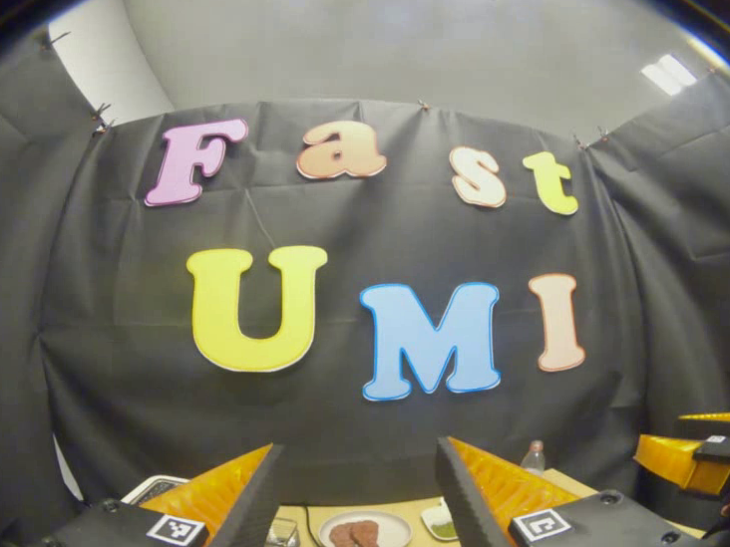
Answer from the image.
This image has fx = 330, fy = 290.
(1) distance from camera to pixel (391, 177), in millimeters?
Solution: Estimated at 909 millimeters.
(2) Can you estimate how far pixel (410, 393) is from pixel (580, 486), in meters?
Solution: I'd say 0.657 meters.
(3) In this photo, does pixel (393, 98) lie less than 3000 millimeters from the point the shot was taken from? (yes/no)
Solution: Yes.
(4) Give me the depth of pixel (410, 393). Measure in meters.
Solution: About 0.716 meters.
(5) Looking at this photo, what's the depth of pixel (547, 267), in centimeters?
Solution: The depth is 88.9 centimeters.
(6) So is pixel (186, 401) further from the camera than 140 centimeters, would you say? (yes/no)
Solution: No.
